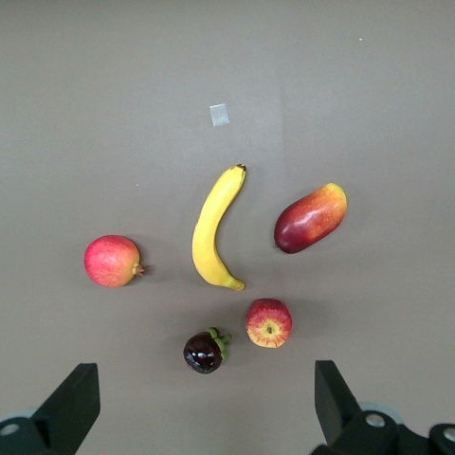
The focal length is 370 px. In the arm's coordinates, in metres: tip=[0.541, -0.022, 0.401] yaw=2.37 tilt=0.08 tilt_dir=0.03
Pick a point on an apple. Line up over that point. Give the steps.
Apple: pixel (268, 323)
Going straight down, the gripper lands at: (239, 234)
Gap right in the image: about 0.040 m
Gap up in the image: about -0.119 m
Image right, in the arm's axes = (cos(yaw), sin(yaw)) = (cos(2.37), sin(2.37)) = (-0.717, 0.697)
Image up, in the arm's axes = (-sin(yaw), cos(yaw)) = (-0.697, -0.717)
Move = gap right * image right + gap up * image up = 0.040 * (-0.717, 0.697) + (-0.119) * (-0.697, -0.717) = (0.054, 0.113) m
New position = tip + move = (0.541, -0.022) + (0.054, 0.113) = (0.595, 0.091) m
Distance to move = sqrt(0.054^2 + 0.113^2) = 0.125 m
Lined up to begin with (within 0.02 m)? 0.125 >= 0.02, so no
